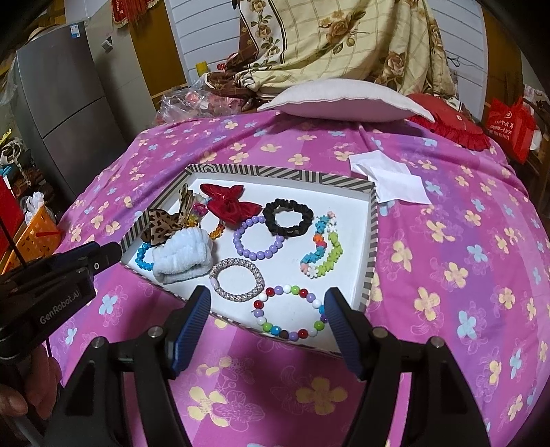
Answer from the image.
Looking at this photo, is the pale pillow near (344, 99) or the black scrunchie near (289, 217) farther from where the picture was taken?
The pale pillow is deeper.

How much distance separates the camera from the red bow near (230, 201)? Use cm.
Its depth is about 29.9 cm.

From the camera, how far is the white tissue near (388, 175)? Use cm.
Roughly 28.6 cm.

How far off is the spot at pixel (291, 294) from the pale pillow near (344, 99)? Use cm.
Close to 41.8 cm.

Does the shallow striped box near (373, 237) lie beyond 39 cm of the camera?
nope

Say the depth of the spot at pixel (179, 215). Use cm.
Maybe 30.2 cm.

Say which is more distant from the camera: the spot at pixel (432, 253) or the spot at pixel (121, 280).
The spot at pixel (121, 280) is further away.

